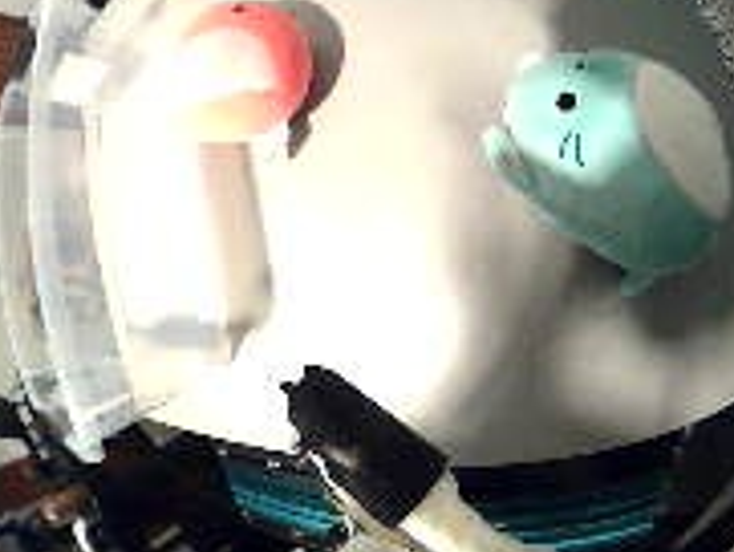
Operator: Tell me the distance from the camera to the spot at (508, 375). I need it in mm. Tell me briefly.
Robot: The depth of the spot at (508, 375) is 216 mm.
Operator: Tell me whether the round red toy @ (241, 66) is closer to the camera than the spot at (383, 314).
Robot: Yes.
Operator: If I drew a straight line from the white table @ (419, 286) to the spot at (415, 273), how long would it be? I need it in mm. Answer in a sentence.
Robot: The distance from the white table @ (419, 286) to the spot at (415, 273) is 9 mm.
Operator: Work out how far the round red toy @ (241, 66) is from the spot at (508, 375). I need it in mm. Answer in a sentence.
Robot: The distance of the round red toy @ (241, 66) from the spot at (508, 375) is about 277 mm.
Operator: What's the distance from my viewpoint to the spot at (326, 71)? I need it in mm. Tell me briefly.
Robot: The camera depth at the spot at (326, 71) is 221 mm.
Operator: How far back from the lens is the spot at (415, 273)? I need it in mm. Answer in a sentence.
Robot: Relative to the camera, the spot at (415, 273) sits at a depth of 228 mm.
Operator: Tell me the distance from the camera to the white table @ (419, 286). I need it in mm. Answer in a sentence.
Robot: By my estimate, the white table @ (419, 286) is 229 mm from the camera.
